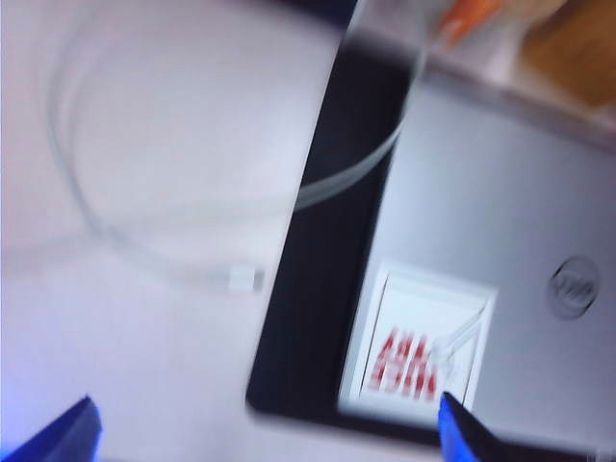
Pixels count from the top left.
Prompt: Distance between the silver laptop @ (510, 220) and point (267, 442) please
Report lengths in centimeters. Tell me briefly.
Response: About 23.6 centimetres.

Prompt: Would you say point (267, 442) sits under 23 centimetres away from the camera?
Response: No.

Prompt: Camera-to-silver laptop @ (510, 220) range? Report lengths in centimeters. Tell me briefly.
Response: 32.8 centimetres, roughly.

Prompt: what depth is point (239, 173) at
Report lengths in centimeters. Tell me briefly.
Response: It's 30.7 centimetres away.

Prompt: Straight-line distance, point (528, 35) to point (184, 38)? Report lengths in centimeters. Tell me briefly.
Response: They're about 26.1 centimetres apart.

